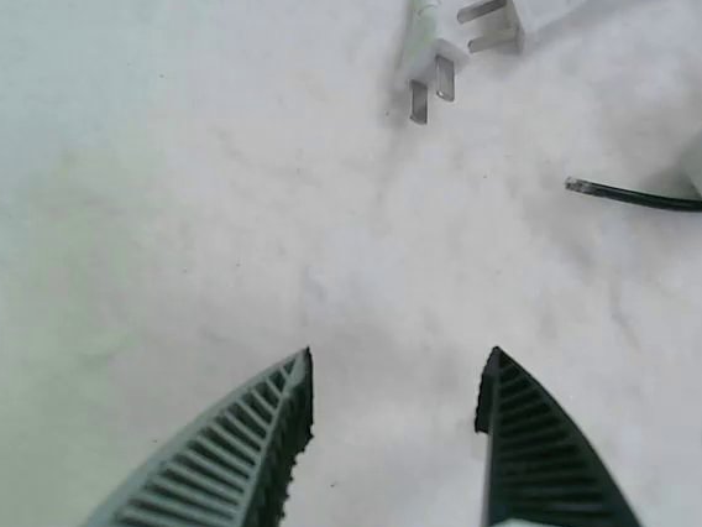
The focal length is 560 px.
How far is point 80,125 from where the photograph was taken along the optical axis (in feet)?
0.64

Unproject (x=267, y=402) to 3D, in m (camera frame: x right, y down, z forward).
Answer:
(-0.016, 0.027, 0.108)

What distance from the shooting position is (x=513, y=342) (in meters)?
0.16

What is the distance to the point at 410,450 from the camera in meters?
0.16

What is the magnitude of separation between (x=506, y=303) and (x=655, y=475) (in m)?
0.06

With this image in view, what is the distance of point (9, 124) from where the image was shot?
0.20 metres

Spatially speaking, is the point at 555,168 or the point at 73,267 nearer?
the point at 555,168

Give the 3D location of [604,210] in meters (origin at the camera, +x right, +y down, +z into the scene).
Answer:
(0.072, -0.015, 0.159)

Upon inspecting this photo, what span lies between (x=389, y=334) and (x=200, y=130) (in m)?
0.09

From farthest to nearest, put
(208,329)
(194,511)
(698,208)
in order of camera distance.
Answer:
(208,329), (698,208), (194,511)

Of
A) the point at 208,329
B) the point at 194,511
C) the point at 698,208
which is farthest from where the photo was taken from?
the point at 208,329

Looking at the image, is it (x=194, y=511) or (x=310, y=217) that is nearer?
(x=194, y=511)

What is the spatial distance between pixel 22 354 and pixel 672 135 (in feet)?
0.69

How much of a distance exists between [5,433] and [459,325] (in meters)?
0.15

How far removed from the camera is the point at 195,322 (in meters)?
0.18

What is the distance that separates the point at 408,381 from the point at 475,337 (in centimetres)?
2.3

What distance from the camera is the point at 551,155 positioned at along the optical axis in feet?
0.54

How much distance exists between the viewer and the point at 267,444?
97 millimetres

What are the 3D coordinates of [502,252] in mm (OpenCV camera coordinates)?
(44, -3, 163)

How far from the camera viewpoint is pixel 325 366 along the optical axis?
166mm

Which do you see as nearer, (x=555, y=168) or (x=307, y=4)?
(x=555, y=168)

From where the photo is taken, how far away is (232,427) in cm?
10.0

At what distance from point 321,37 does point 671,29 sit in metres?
0.10
